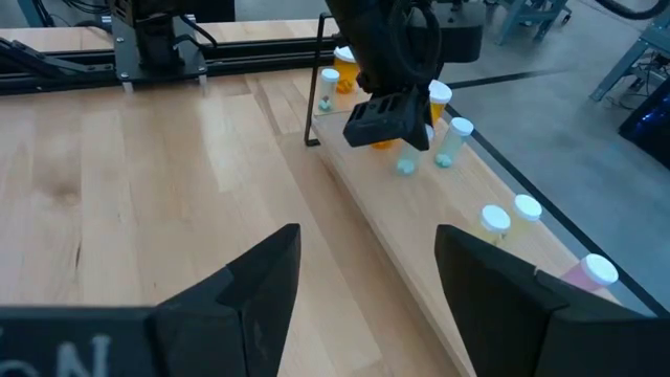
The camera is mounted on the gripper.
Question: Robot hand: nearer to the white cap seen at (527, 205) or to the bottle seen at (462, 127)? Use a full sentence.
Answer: Between the white cap seen at (527, 205) and the bottle seen at (462, 127), the end effector is closest to the white cap.

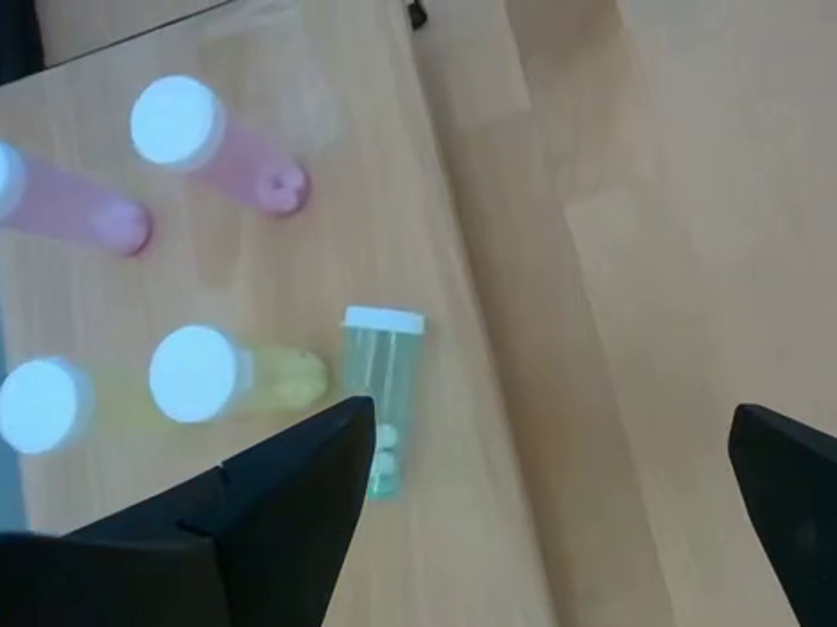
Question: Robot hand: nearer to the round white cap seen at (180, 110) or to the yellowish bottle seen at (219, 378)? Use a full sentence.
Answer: Between the round white cap seen at (180, 110) and the yellowish bottle seen at (219, 378), the end effector is closest to the yellowish bottle.

